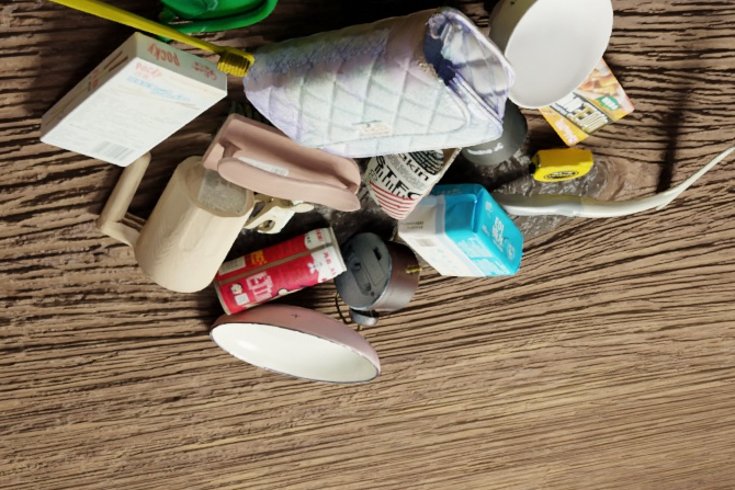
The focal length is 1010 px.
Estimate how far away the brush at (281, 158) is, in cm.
90.4
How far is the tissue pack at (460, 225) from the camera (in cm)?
104.6
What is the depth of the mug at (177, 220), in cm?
93.6
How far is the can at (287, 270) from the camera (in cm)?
104.9
